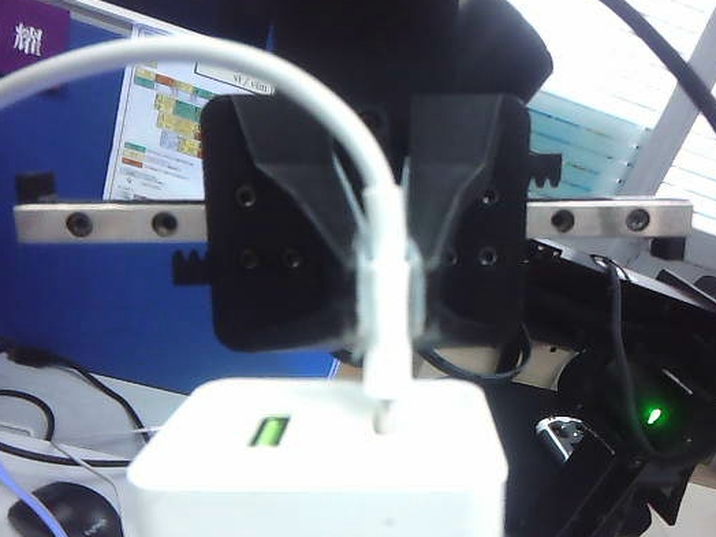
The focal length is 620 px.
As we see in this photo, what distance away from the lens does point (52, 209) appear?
0.157m

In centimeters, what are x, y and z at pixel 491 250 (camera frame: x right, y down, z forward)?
(3.4, -0.4, 15.4)

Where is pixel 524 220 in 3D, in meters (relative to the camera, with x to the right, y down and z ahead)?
(0.041, -0.012, 0.153)

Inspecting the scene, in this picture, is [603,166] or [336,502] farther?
[603,166]

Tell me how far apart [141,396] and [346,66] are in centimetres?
74.8

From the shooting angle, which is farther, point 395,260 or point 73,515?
point 73,515

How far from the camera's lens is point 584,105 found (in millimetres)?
1642

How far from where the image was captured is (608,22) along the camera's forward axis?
156.5cm

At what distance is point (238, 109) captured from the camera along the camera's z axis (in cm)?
14.4

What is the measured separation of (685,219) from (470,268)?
65 millimetres

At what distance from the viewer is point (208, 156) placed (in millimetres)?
150

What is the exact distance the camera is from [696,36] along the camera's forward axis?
150.9 centimetres

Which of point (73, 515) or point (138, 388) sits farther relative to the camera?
point (138, 388)

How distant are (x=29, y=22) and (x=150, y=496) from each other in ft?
2.315

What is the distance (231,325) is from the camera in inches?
6.11

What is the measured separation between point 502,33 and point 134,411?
695mm

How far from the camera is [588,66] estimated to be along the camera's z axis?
5.283 feet
